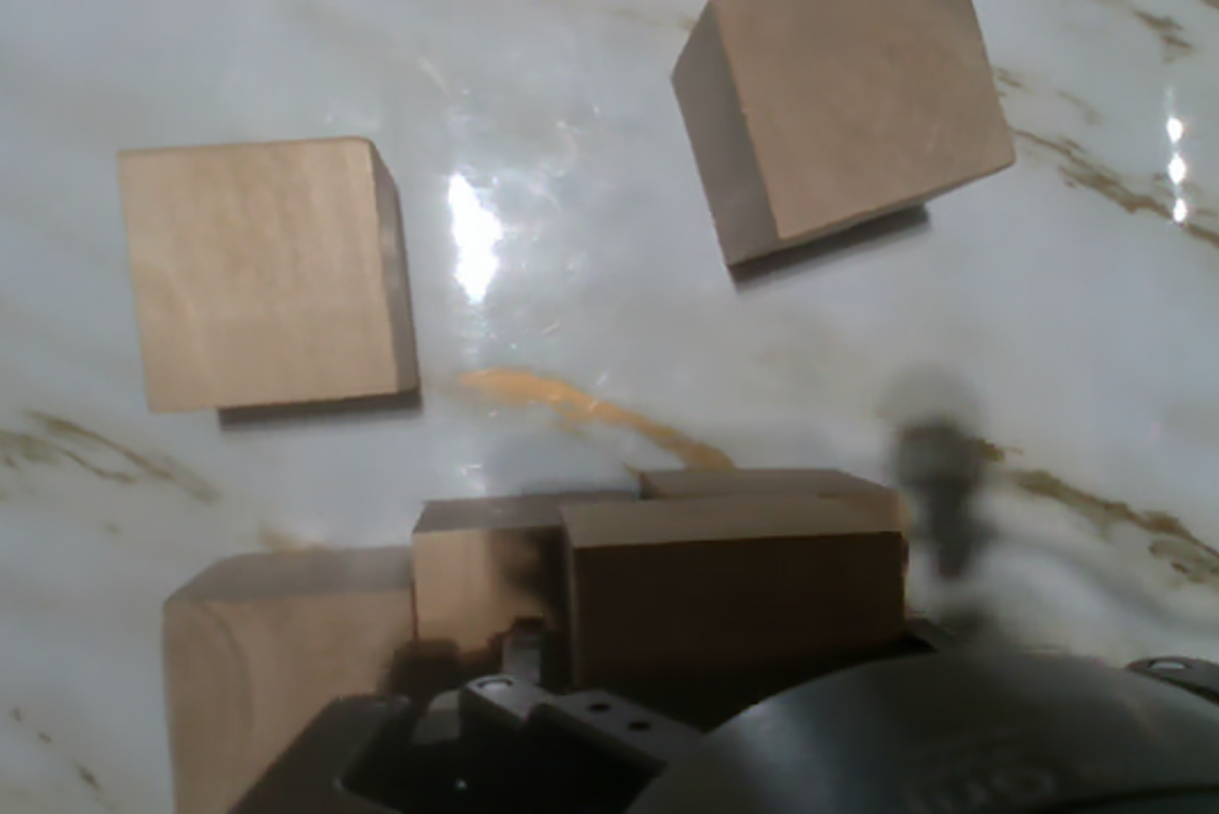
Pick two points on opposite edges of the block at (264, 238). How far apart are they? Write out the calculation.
Physical size ≈ 6.0 cm
Opposite edges: (254, 144), (283, 405)
Size in the image = √((283 - 254)² + (405 - 144)²) = 263 px
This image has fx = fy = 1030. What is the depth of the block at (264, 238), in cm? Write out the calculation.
Depth = focal length · physical size / size in the image = 1030 · 6.0 / 263 = 23.5 cm
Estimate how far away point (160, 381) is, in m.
0.239
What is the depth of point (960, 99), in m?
0.239
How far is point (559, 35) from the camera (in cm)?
29.6
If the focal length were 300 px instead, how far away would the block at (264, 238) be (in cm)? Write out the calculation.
Depth = focal length · physical size / size in the image = 300 · 6.0 / 263 = 6.8 cm
